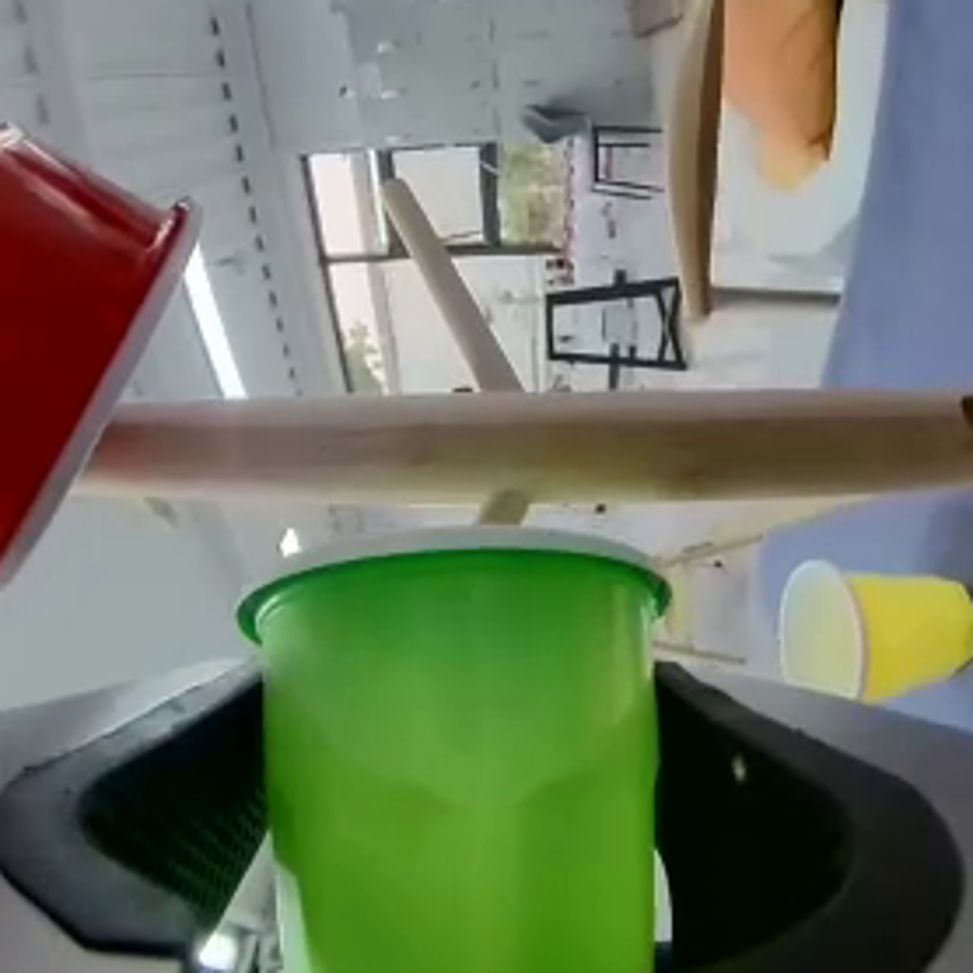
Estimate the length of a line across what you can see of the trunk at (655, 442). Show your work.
True size ≈ 1.9 cm
Edge pixels: (655, 392), (657, 501)
Apparent size = √((657 − 655)² + (501 − 392)²) = 109 px
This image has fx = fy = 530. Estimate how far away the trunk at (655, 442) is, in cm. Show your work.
Depth = focal length × true size / apparent size = 530 × 1.9 / 109 = 9.2 cm
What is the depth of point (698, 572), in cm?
235.9
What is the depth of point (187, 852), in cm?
7.0
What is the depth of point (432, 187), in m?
3.965
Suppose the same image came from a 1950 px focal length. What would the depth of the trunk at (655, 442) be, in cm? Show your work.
Depth = focal length × true size / apparent size = 1950 × 1.9 / 109 = 34.0 cm
